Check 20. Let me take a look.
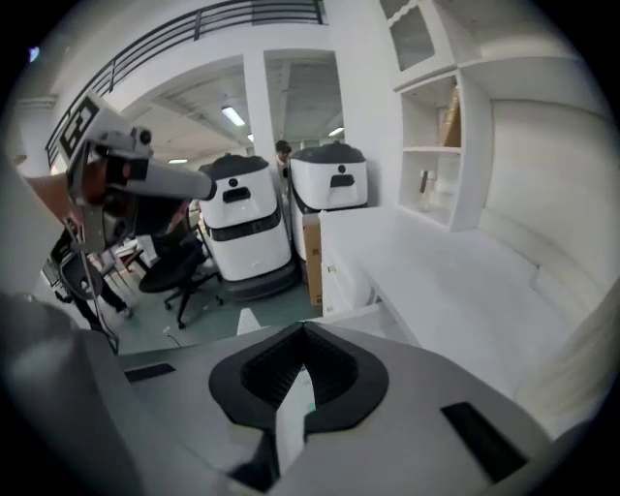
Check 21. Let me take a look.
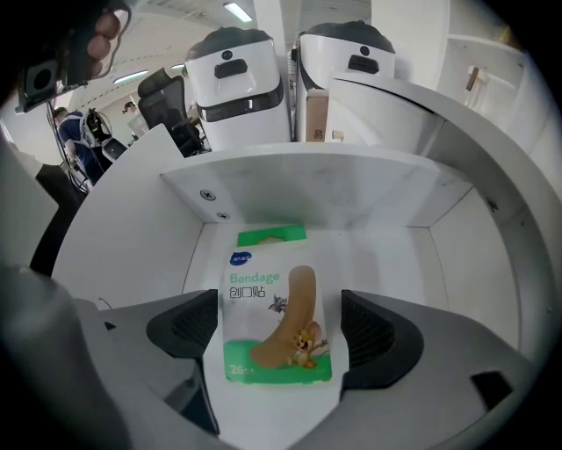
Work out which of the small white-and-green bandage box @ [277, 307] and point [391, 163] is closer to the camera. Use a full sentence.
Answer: Between the small white-and-green bandage box @ [277, 307] and point [391, 163], the one that comes first in depth is point [391, 163].
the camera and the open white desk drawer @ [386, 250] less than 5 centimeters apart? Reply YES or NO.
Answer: NO
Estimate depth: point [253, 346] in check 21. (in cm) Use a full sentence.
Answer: Measured from the camera, point [253, 346] in check 21 is 6.3 centimeters away.
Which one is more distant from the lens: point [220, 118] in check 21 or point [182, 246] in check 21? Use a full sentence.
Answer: Of point [220, 118] in check 21 and point [182, 246] in check 21, the one sitting further away is point [220, 118] in check 21.
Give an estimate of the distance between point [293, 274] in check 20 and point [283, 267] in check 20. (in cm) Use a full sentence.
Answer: The straight-line distance between point [293, 274] in check 20 and point [283, 267] in check 20 is 11.4 centimeters.
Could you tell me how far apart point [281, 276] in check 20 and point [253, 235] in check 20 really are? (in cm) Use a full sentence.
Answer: The distance of point [281, 276] in check 20 from point [253, 235] in check 20 is about 39.2 centimeters.
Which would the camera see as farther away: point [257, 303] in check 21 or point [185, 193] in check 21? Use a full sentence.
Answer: Measured from the camera, the farther of point [257, 303] in check 21 and point [185, 193] in check 21 is point [185, 193] in check 21.
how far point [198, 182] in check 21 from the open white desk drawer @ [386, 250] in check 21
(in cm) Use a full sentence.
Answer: Point [198, 182] in check 21 and the open white desk drawer @ [386, 250] in check 21 sit about 18.9 centimeters from each other.
